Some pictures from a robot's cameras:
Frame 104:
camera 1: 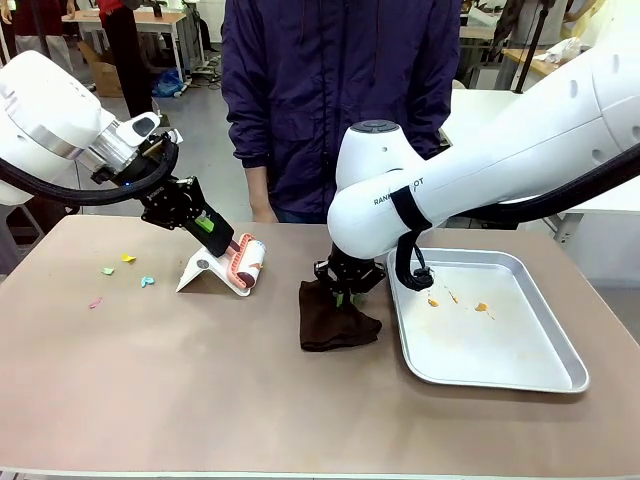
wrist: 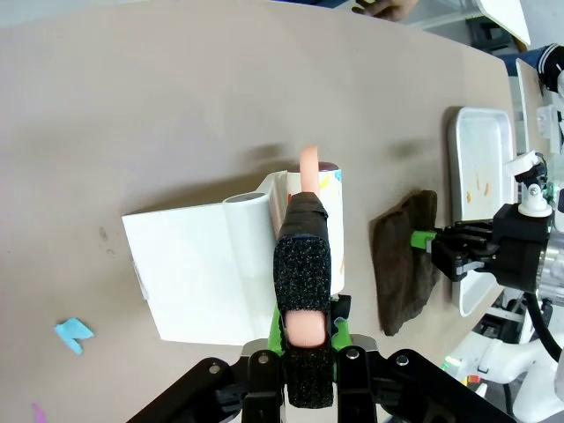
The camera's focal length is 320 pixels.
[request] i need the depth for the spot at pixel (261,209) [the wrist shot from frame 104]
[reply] ~17.0 cm
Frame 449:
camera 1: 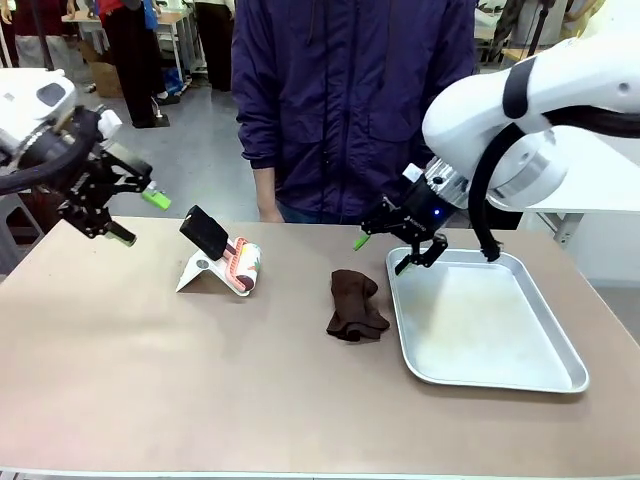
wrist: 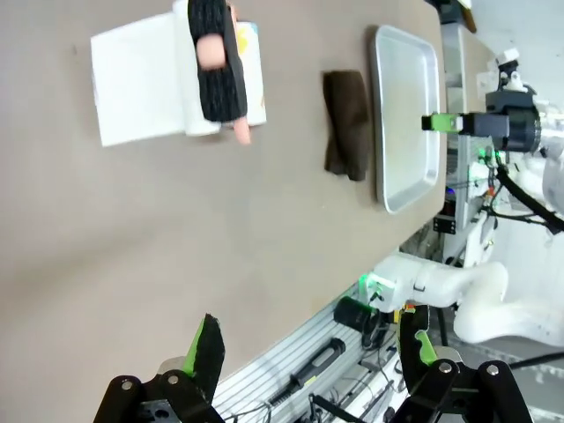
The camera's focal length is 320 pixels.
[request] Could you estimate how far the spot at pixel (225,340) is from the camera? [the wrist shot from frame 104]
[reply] ~21.1 cm
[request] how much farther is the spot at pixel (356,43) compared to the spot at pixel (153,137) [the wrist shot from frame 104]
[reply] ~9.7 cm
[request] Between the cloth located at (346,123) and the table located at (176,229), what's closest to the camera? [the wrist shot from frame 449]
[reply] The table
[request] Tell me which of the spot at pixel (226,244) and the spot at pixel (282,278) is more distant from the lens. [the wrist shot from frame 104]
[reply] The spot at pixel (226,244)
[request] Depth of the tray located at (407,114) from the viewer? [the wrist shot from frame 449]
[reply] ~62.3 cm
